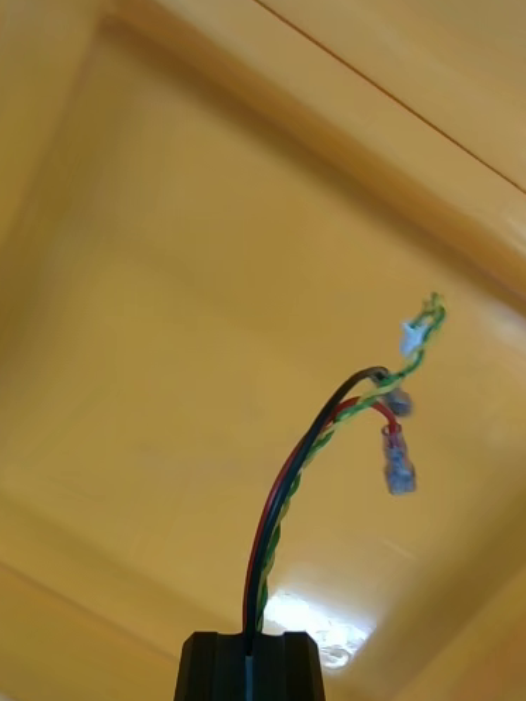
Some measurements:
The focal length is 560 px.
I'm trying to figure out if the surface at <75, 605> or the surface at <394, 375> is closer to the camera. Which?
surface at <394, 375>
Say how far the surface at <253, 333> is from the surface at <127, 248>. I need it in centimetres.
6.7
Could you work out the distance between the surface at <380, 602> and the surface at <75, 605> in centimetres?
16.8
